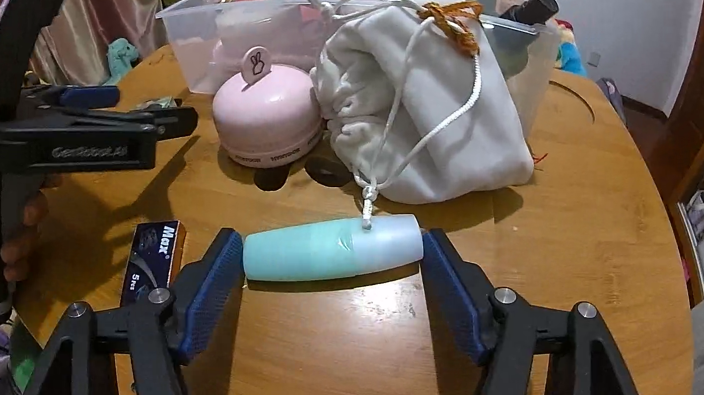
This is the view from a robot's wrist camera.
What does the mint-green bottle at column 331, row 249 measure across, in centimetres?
About 2.3cm
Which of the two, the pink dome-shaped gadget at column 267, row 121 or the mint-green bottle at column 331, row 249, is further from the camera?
The pink dome-shaped gadget
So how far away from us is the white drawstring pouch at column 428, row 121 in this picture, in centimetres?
About 11.4cm
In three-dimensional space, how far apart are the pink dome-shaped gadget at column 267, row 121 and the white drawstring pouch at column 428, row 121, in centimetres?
About 7.4cm
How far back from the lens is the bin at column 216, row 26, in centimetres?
About 17.5cm
